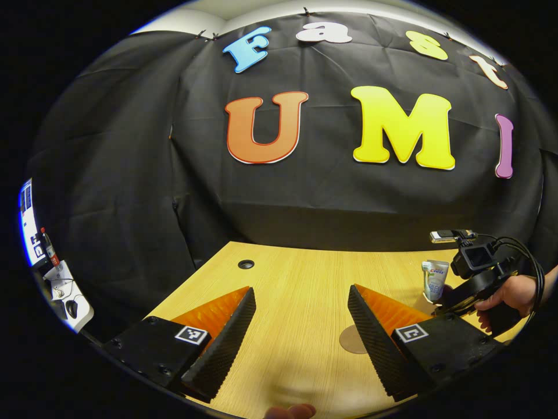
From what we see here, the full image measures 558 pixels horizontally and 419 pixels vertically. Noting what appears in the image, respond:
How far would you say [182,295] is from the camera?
1.209 feet

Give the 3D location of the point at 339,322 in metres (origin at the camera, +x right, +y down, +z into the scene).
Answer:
(0.111, 0.255, 0.290)

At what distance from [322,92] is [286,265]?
600 millimetres

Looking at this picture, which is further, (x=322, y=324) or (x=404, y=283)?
(x=404, y=283)

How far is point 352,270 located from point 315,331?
23.7 cm

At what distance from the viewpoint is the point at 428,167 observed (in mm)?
417

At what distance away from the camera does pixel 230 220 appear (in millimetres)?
635

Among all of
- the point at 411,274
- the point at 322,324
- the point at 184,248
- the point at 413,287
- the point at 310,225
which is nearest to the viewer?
the point at 322,324

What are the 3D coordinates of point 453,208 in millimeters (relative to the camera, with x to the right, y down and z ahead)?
(577, -12, 416)

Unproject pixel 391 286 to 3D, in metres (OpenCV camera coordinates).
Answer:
(0.273, 0.219, 0.363)

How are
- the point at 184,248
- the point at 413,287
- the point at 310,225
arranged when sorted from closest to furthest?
1. the point at 413,287
2. the point at 310,225
3. the point at 184,248

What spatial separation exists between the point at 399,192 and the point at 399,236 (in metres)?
0.17

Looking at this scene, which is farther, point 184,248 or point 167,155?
point 184,248

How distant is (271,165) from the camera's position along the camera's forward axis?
1.803 ft

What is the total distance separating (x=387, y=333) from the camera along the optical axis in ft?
0.21

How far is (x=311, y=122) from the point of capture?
0.49m

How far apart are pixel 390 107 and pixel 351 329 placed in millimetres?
656

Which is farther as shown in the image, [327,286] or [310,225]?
[310,225]

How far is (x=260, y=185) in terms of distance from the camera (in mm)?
573

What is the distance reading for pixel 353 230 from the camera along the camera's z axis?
1.749 ft

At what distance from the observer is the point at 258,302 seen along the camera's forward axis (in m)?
0.36

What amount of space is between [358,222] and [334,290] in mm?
246

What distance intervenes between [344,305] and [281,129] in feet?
1.84
